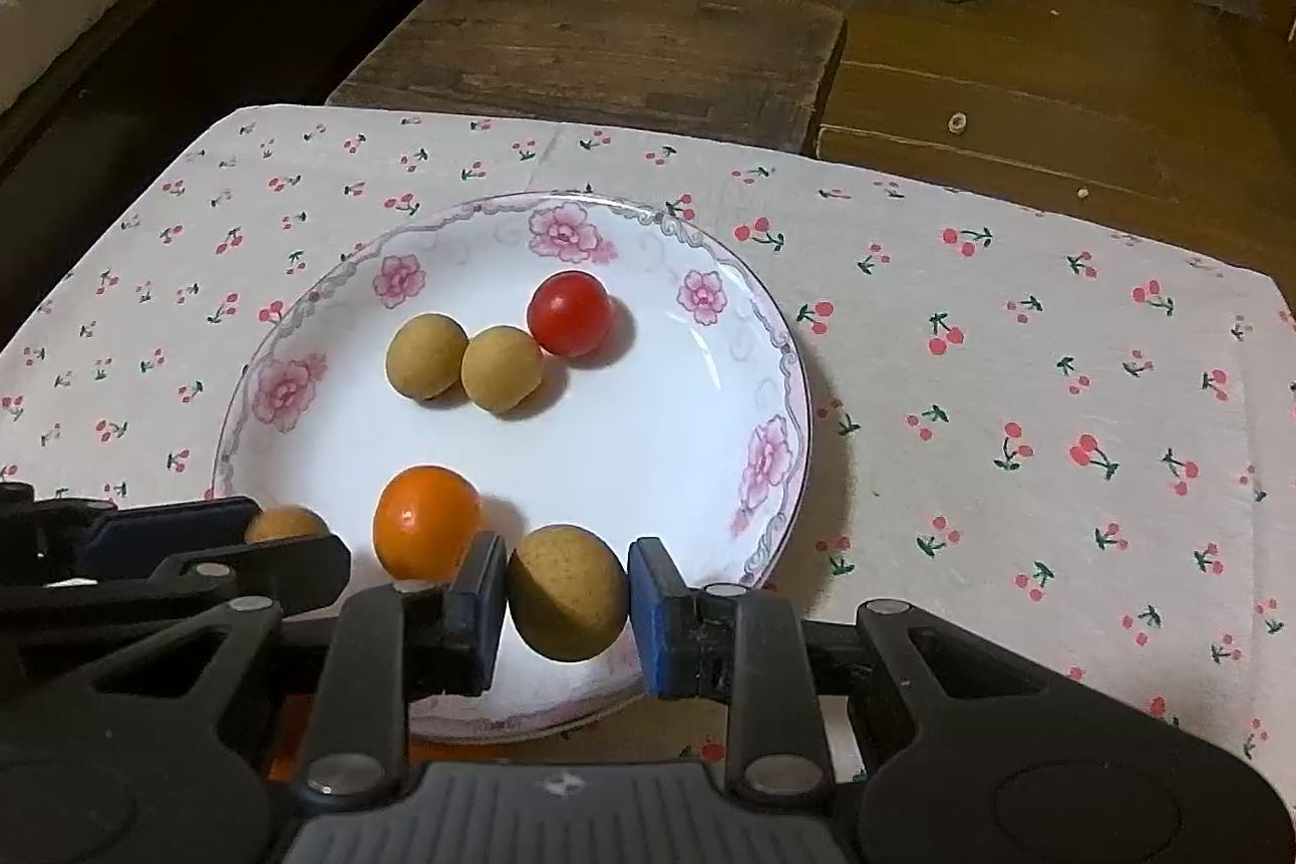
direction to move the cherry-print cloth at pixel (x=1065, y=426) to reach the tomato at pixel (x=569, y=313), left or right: left
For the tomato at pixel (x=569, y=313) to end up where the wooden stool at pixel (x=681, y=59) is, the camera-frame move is 6.1 centimeters right, 14.8 centimeters up and 12.7 centimeters forward.
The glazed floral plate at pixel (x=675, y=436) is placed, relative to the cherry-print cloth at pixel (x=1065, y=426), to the left in this shot.
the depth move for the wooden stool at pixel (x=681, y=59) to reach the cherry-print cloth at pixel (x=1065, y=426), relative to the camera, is closer
